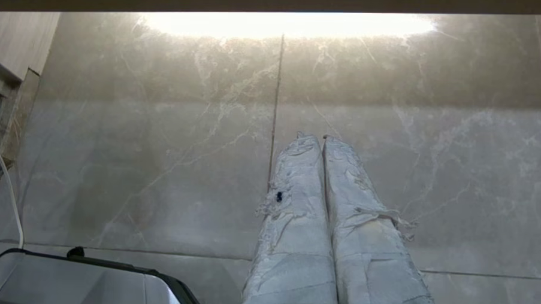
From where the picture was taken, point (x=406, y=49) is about 853 millimeters away.
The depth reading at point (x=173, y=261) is 739 millimeters.
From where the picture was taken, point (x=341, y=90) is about 834 millimeters away.
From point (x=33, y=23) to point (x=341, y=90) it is 709 millimeters.
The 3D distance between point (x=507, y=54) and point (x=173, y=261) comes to 819 millimeters.
